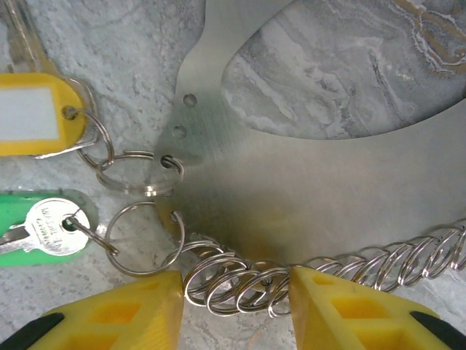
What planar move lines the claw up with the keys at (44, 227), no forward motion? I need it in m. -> left by 0.059; up by 0.021
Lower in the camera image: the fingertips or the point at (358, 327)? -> the point at (358, 327)
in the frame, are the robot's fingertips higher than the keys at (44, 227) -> no
